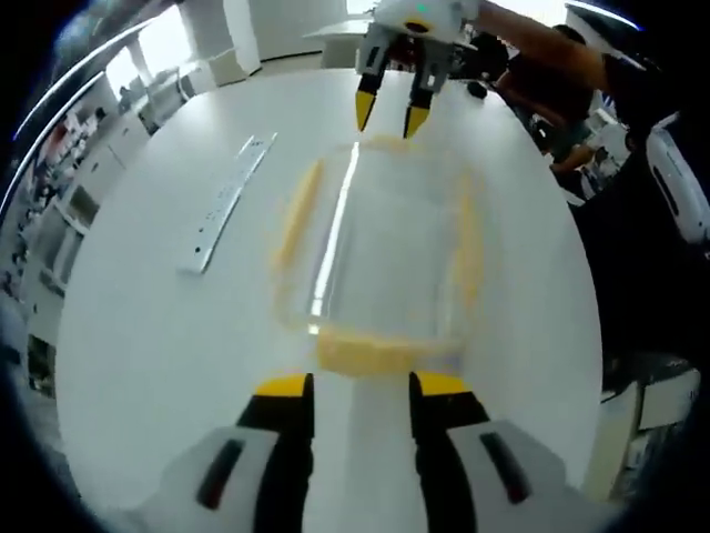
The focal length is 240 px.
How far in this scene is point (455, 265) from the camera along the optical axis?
0.251 meters

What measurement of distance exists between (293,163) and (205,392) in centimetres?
33.9

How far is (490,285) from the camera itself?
0.783 feet

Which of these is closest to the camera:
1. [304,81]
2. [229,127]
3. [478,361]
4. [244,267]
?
[478,361]

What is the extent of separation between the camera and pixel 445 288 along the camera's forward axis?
0.785 ft

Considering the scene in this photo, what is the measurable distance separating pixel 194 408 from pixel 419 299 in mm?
285

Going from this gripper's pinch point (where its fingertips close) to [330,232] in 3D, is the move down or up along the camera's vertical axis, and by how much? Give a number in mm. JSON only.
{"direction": "up", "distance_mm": 89}

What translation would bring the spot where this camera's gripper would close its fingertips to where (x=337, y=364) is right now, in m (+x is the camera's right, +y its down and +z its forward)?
(-0.017, 0.044, 0.083)

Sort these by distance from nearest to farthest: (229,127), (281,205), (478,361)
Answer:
(478,361) → (281,205) → (229,127)

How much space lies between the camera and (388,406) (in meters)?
0.188

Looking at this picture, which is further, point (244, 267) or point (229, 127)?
point (229, 127)

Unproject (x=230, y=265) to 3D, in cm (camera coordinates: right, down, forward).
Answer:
(-15.8, 0.1, 25.6)

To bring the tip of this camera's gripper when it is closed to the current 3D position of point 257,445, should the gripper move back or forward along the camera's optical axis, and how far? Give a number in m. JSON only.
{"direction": "back", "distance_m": 0.070}

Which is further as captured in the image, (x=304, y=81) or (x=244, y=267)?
(x=304, y=81)

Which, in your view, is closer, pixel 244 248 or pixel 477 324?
pixel 477 324

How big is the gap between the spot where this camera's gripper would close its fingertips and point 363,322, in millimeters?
102

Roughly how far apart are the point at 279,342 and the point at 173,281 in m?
0.186

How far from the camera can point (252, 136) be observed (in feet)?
1.261

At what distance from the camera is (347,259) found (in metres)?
0.257

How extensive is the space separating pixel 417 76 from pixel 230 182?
0.313 meters

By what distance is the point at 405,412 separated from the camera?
18.4 centimetres

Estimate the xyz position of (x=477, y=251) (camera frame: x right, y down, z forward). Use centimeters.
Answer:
(14.5, -1.7, 25.9)

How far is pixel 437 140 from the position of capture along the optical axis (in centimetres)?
36.1

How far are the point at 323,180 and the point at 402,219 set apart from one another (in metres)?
0.125

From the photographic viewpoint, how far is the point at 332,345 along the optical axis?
216mm

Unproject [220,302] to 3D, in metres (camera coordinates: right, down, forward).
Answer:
(-0.161, 0.043, 0.235)

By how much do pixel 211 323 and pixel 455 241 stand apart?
0.304 meters
